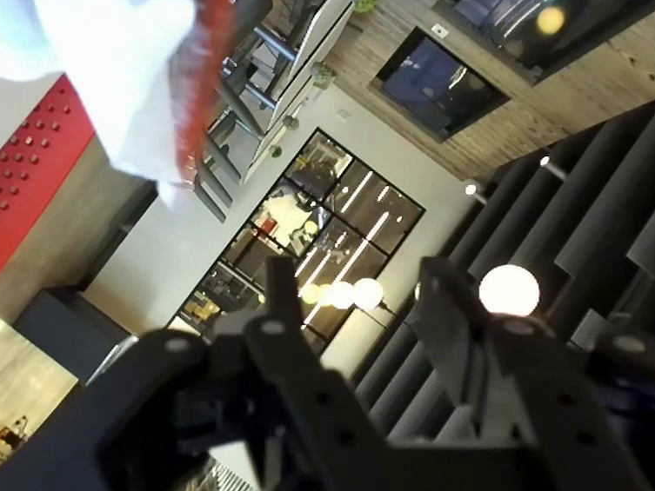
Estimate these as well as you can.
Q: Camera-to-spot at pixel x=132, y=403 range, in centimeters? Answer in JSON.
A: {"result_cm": 9.9}
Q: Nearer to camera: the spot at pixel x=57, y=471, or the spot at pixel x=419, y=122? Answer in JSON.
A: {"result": "spot at pixel x=57, y=471"}
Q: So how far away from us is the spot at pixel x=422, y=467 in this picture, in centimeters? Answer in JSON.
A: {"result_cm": 9.3}
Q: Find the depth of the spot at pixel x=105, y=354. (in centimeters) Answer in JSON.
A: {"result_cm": 499.2}
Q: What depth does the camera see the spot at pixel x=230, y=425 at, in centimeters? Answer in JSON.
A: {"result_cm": 12.0}
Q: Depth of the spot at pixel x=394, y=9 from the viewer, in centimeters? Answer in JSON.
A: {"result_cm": 447.4}
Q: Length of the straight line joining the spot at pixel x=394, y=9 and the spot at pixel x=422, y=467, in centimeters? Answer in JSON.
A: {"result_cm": 470.3}
